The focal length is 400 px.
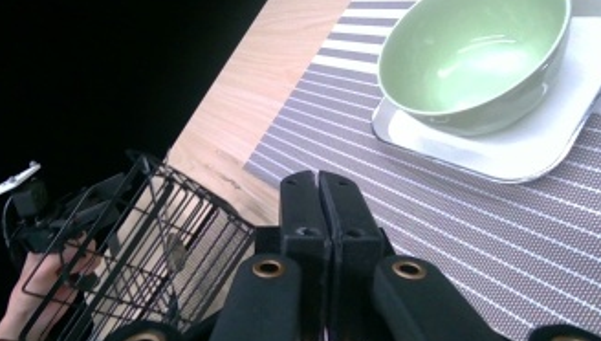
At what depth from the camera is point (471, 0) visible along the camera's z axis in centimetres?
30.5

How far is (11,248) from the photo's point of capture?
1.423 feet

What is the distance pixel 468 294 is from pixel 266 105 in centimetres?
32.4

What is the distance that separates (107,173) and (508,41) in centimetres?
112.3

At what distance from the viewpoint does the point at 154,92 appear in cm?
117.0

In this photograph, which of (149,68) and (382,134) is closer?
(382,134)

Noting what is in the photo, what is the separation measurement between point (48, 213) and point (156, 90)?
0.793 m

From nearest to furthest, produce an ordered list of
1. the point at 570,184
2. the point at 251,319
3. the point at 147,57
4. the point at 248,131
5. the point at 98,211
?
the point at 251,319 < the point at 570,184 < the point at 98,211 < the point at 248,131 < the point at 147,57

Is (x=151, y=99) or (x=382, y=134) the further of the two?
(x=151, y=99)

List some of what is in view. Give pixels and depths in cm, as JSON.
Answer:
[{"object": "white square plate", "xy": [583, 109], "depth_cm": 26.9}, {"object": "green bowl", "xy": [475, 48], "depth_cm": 32.2}]

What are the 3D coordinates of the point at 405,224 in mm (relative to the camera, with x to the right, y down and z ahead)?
(81, 42, 312)

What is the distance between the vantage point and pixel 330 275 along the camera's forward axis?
81mm

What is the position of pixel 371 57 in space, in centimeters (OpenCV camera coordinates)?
(7.3, -11.8, 42.2)

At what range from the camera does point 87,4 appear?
3.207 ft

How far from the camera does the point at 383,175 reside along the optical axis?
345 mm

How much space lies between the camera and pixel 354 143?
15.00 inches

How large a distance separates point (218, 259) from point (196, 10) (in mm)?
967

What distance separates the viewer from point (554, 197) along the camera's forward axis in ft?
0.852
